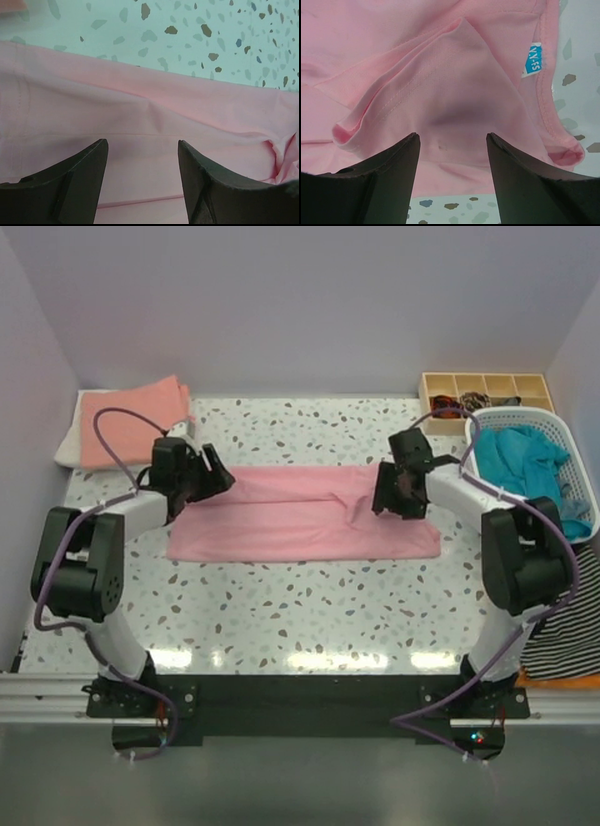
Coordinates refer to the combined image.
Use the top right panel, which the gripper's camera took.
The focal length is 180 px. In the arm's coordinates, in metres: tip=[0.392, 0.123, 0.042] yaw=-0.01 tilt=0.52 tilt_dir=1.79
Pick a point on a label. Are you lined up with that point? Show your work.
Label: at (532, 60)
Spot straight below the gripper: (456, 125)
Offset right in the image ≈ 0.060 m
Offset up in the image ≈ 0.058 m
Image right, in the arm's axes = (cos(yaw), sin(yaw)) = (cos(-0.01), sin(-0.01)) = (1.000, -0.010)
Image up, in the arm's axes = (-sin(yaw), cos(yaw)) = (0.010, 1.000)
Move = offset right × image right + offset up × image up = 0.060 × (1.000, -0.010) + 0.058 × (0.010, 1.000) = (0.061, 0.057) m
Target = tip + move = (0.392, 0.123) + (0.061, 0.057) = (0.453, 0.180) m
Length of the move = √(0.061² + 0.057²) = 0.083 m
Lined up (within 0.02 m)? 0.083 ≥ 0.02, so no
